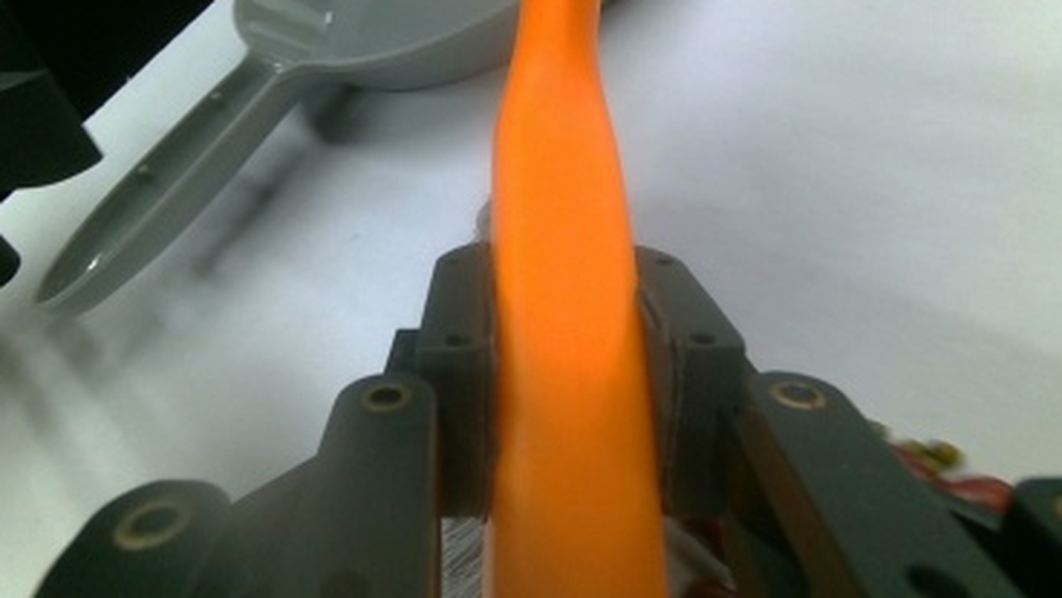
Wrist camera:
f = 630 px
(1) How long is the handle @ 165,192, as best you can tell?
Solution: I'd say 10.0 centimetres.
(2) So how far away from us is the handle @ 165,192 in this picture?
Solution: It's roughly 19.2 centimetres from the lens.
